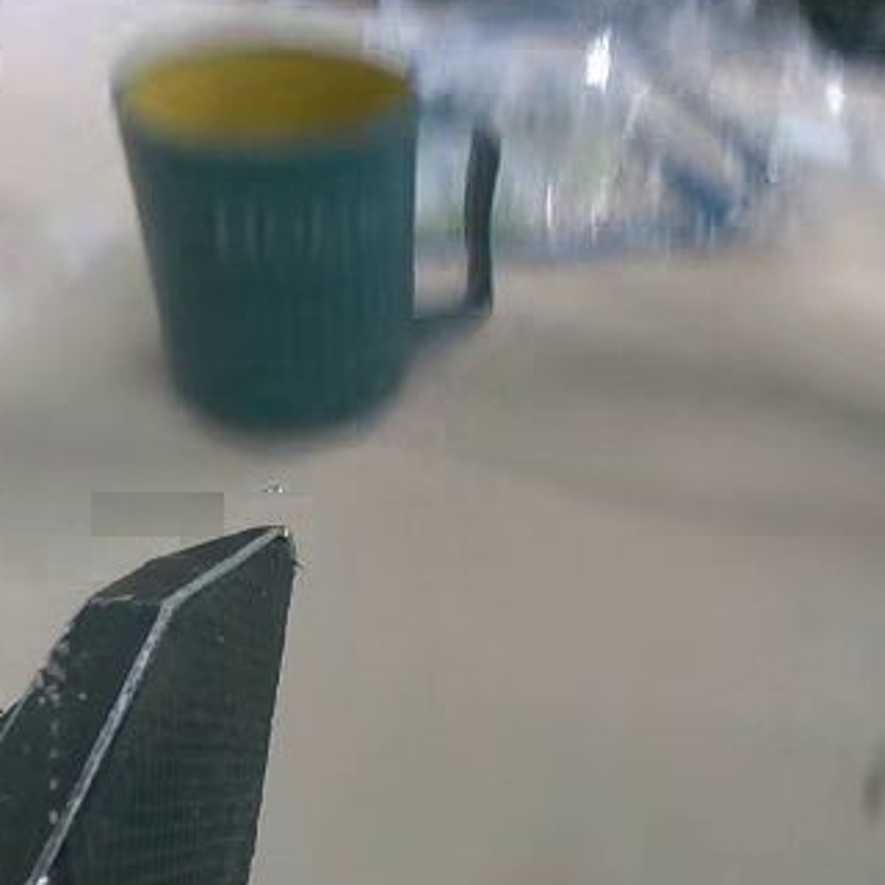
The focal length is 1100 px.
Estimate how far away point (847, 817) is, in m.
0.227
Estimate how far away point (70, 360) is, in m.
0.337
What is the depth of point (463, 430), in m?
0.320
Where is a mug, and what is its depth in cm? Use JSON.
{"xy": [327, 300], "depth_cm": 30.6}
